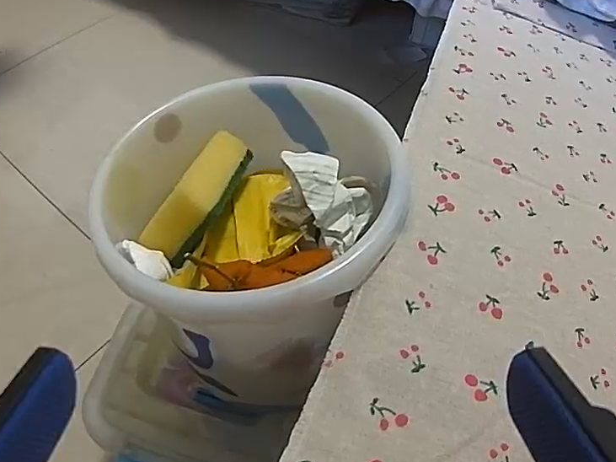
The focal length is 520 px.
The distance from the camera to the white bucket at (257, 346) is 27.9 centimetres.
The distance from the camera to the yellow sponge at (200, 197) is 30.3 centimetres.
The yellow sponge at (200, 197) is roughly 3.2 centimetres across.
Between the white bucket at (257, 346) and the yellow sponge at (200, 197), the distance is 9.2 centimetres.
